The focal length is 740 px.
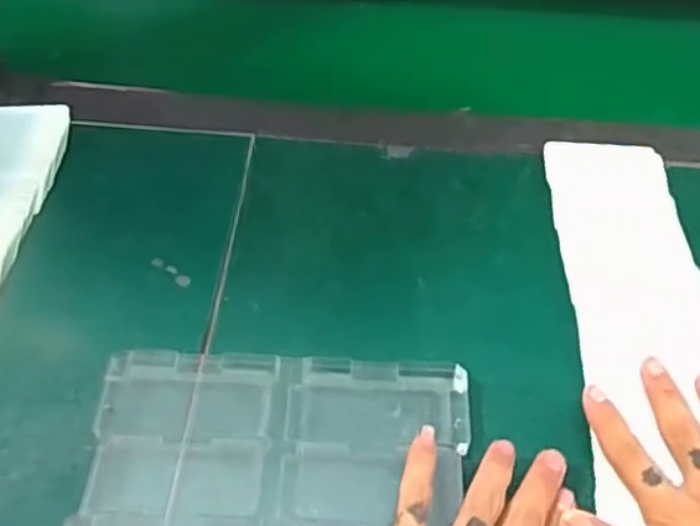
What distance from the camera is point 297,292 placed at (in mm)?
483

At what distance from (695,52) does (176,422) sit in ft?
2.15

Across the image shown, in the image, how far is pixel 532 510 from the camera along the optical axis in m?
0.37

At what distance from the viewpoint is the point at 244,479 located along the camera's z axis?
15.98 inches

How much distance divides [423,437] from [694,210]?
0.902ft

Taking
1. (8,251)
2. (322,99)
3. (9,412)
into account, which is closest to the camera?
(9,412)

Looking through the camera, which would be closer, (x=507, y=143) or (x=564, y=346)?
(x=564, y=346)

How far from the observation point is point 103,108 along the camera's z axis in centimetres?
56.9

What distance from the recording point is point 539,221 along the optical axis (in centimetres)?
51.3

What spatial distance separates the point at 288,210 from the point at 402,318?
118 mm

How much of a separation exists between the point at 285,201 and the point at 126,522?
23.0 cm

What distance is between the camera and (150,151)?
0.56m

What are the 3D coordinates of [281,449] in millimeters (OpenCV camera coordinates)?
(-36, 97, 410)

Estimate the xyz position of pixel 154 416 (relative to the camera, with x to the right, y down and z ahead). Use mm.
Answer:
(-107, 82, 425)

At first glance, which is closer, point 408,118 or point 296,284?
point 296,284

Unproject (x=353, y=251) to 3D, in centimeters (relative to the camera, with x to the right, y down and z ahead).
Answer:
(0.3, -1.0, 50.5)

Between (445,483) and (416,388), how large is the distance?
56 millimetres

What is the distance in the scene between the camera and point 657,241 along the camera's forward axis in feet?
1.63

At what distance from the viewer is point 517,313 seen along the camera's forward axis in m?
0.47

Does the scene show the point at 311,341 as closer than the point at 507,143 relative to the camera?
Yes

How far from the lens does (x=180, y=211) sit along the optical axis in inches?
21.46

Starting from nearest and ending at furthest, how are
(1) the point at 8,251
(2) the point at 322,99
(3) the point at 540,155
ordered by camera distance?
(1) the point at 8,251
(3) the point at 540,155
(2) the point at 322,99

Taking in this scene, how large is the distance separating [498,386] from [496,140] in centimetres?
20.4
